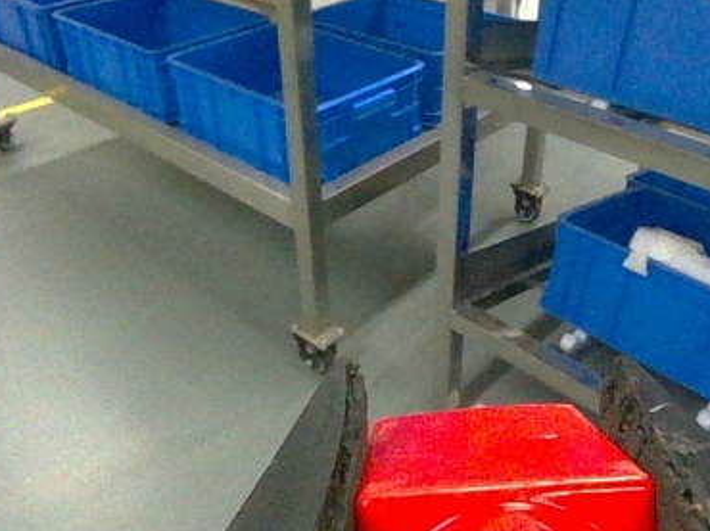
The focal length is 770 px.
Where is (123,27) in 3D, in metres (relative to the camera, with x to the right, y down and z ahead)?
(-0.588, -0.608, 1.983)

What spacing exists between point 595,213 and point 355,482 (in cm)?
125.5

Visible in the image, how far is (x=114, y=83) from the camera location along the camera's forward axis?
1.748m

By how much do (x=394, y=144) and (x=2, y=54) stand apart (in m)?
1.187

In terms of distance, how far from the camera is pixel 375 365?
1.586 m

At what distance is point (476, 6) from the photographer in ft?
3.320

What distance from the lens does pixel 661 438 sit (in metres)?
0.083

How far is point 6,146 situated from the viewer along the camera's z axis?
2474 mm

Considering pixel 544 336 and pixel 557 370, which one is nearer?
pixel 557 370

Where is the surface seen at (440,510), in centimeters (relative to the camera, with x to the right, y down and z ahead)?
(0.9, 2.5, 8.0)

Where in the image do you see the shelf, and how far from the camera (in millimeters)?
[467,96], 1066 millimeters

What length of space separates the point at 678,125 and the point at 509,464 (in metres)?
0.929

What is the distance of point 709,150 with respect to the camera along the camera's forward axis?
860mm

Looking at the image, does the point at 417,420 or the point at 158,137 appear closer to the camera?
the point at 417,420

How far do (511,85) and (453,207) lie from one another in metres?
0.226

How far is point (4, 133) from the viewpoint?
96.40 inches

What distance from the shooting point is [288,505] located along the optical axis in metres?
0.073

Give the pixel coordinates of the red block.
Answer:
(503,524)

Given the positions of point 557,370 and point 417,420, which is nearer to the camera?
point 417,420
